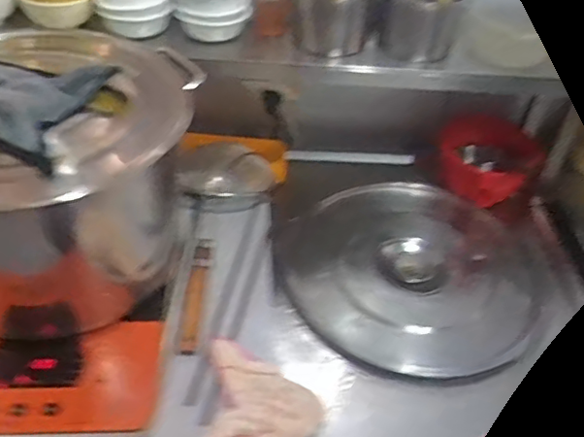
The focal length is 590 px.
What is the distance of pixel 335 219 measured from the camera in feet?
3.26

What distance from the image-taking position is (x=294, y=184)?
1.16 m

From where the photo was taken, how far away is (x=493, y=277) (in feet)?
3.05

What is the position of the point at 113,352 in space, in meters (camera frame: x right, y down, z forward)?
(-0.216, 0.161, 0.713)

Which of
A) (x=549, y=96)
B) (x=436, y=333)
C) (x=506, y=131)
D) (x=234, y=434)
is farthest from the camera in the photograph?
(x=506, y=131)

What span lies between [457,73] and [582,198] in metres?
0.35

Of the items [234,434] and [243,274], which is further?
[243,274]

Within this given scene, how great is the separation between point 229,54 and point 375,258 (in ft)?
1.29

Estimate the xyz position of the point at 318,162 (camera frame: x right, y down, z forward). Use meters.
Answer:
(0.051, -0.106, 1.126)

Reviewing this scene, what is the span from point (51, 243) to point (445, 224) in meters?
0.61

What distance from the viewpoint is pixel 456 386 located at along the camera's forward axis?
0.79 meters

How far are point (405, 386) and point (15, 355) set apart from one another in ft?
1.59

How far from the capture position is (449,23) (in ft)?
2.94

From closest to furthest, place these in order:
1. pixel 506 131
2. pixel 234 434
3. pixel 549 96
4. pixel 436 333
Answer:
pixel 234 434 < pixel 436 333 < pixel 549 96 < pixel 506 131

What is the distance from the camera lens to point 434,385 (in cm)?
78.8

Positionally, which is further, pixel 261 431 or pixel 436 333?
pixel 436 333

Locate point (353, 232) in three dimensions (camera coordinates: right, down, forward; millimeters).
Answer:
(102, 23, 978)

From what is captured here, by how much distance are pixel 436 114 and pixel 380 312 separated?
37.0 cm

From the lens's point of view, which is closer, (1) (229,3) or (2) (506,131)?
(1) (229,3)

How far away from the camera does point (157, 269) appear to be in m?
0.85

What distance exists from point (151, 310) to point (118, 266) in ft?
0.27

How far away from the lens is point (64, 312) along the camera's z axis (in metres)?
0.71

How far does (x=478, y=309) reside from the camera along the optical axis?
2.954 ft
